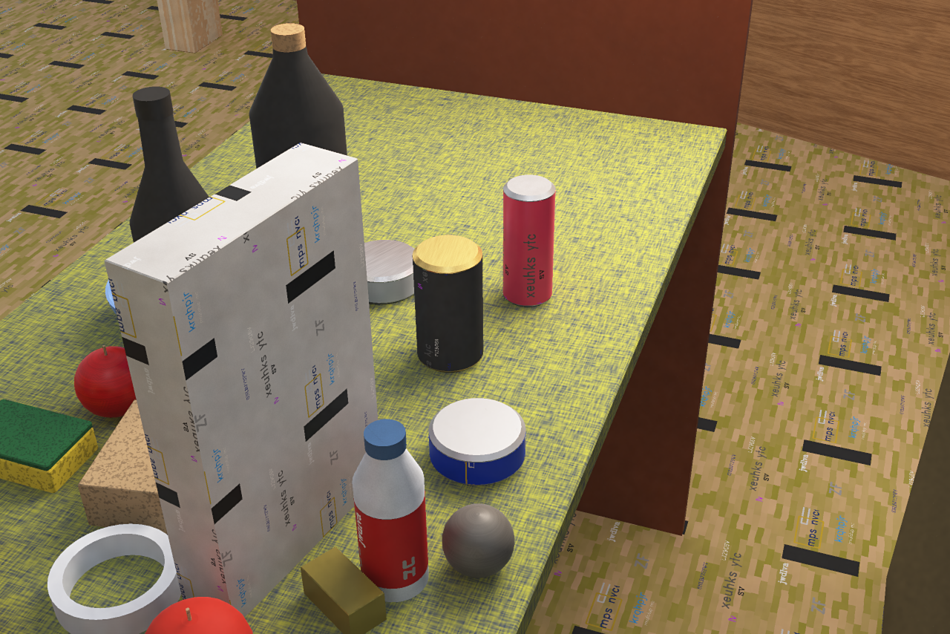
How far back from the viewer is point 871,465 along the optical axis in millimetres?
2139

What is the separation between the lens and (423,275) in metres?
1.041

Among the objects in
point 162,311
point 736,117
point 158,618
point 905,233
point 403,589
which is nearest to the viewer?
point 162,311

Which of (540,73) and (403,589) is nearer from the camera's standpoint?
(403,589)

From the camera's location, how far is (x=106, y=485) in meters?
0.905

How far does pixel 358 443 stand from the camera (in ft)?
3.024

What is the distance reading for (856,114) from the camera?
3166 millimetres

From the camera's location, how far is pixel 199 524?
2.598 feet

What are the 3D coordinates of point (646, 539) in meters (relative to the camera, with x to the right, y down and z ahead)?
(0.304, 0.393, 1.986)

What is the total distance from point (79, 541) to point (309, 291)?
0.945 ft

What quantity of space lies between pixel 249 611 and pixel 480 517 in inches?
7.45

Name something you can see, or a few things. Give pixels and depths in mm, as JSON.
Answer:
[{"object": "can", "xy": [448, 303], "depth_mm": 1049}, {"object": "box", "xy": [252, 369], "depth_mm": 767}]

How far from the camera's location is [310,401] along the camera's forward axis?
2.761ft

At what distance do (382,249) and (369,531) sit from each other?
1.524 ft

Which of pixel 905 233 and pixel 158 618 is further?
pixel 905 233

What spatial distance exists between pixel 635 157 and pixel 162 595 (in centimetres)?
88.9

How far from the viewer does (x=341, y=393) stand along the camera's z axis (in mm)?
876

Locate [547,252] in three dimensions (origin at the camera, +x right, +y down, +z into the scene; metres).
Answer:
(0.075, -0.067, 1.159)
